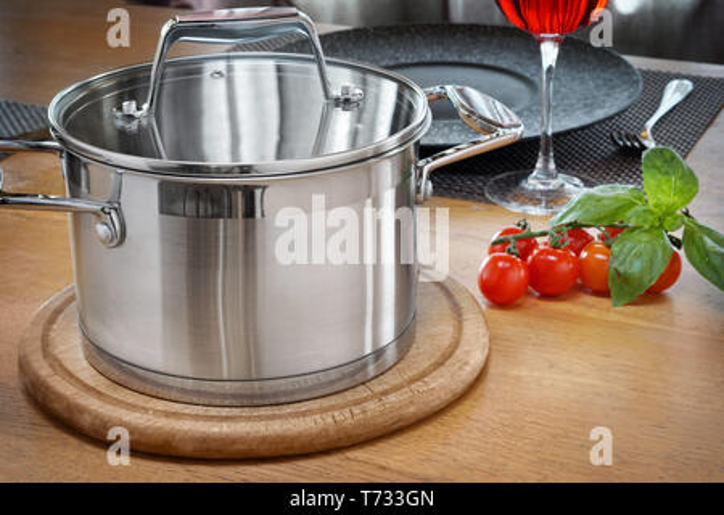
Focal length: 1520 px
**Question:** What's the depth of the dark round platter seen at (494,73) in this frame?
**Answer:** About 129.3 cm from the camera.

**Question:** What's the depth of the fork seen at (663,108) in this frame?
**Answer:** About 121.8 cm from the camera.

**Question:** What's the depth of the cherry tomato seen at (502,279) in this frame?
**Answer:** About 90.8 cm from the camera.

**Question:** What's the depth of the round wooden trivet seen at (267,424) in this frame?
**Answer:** About 77.2 cm from the camera.

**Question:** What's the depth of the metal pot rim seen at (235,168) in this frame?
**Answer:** About 72.8 cm from the camera.

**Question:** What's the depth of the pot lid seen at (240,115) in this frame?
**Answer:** About 87.1 cm from the camera.

